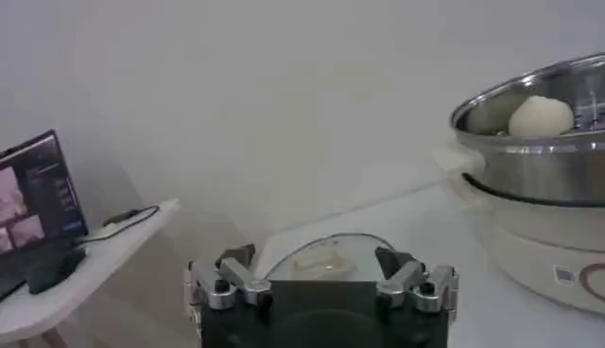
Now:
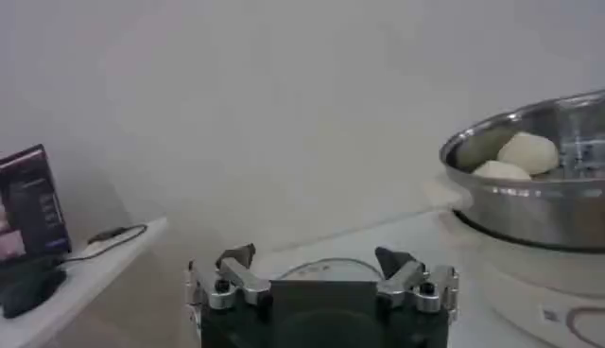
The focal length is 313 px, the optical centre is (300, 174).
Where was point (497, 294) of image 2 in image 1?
[509, 258]
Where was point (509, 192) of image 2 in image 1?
[521, 150]
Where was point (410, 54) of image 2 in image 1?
[417, 23]
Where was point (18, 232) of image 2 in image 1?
[36, 216]
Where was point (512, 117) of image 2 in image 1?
[526, 81]
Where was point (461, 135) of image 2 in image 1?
[472, 102]
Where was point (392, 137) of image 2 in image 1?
[400, 110]
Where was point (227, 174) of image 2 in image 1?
[235, 154]
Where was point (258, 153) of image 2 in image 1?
[265, 132]
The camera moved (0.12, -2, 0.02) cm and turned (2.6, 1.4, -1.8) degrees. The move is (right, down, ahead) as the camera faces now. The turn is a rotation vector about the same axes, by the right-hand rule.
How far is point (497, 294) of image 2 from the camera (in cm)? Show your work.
Match in image 1: (509, 258)
Lens distortion: small
Without the rotation = (509, 258) rotated by (-2.6, -1.4, 1.8) degrees = (498, 278)
Parallax in y = 278 - 294 = -16 px
Pixels from centre = 278 - 174 = 104 px
Depth = (focal length * move down - pixels from centre * move ahead) / parallax = (313 * (-2) - 104 * 0.02) / (-16) = (-626 - 2.08) / (-16) = -628.08 / (-16) = 39.3 cm
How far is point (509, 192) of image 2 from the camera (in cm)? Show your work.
Match in image 1: (521, 150)
Lens distortion: small
Without the rotation = (521, 150) rotated by (-2.6, -1.4, 1.8) degrees = (510, 171)
Parallax in y = 171 - 192 = -21 px
Pixels from centre = 171 - 174 = -3 px
Depth = (focal length * move down - pixels from centre * move ahead) / parallax = (313 * (-2) - (-3) * 0.02) / (-21) = (-626 - (-0.06)) / (-21) = -625.94 / (-21) = 29.8 cm
